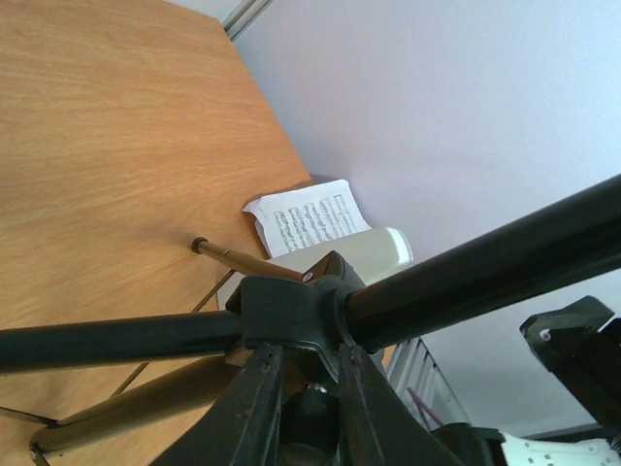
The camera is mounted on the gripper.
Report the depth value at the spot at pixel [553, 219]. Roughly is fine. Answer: 0.08 m, roughly.
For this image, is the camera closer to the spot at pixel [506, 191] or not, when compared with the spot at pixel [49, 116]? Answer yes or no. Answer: no
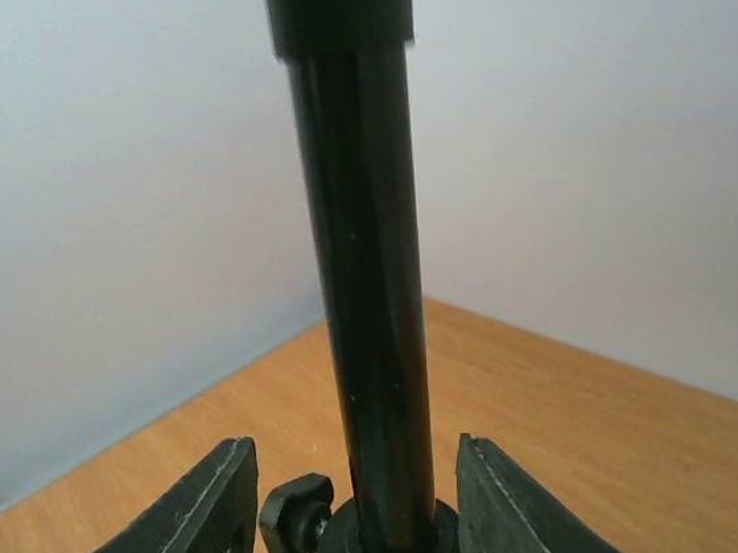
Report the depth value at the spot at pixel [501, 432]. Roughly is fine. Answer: 0.53 m, roughly.
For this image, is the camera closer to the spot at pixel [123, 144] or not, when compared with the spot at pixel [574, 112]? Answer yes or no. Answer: no
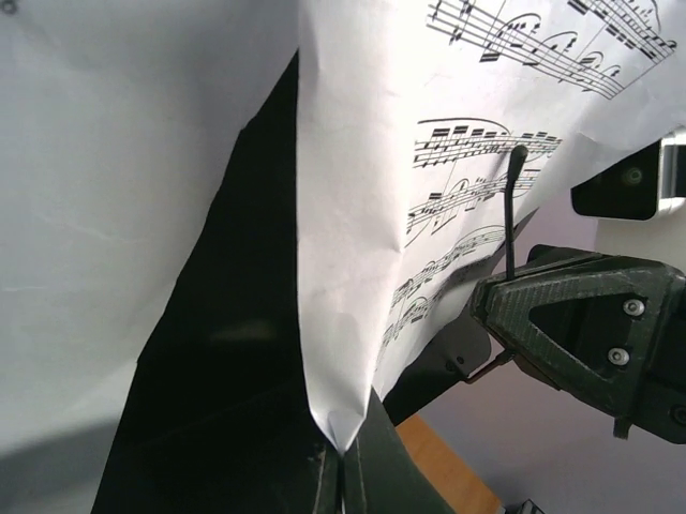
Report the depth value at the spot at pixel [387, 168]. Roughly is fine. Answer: 0.07 m, roughly.
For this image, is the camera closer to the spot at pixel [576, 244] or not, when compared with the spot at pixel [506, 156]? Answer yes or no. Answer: no
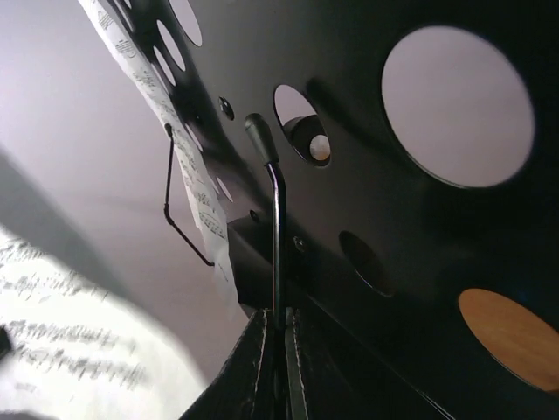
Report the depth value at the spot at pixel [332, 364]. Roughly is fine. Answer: 0.06 m, roughly.
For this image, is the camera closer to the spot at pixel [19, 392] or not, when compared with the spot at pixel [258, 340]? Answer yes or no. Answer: no
